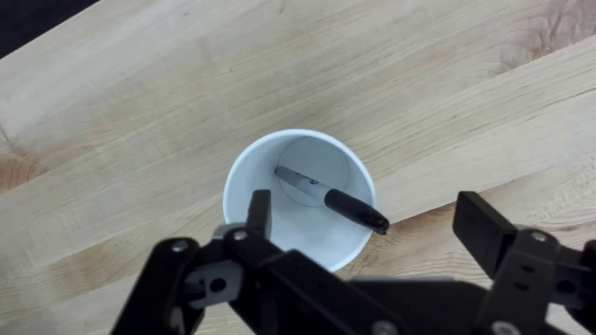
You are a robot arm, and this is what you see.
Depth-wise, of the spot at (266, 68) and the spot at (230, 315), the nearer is the spot at (266, 68).
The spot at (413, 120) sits 11 inches from the camera.
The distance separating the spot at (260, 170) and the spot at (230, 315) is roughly 7 inches.
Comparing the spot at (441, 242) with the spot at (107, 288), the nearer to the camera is the spot at (441, 242).
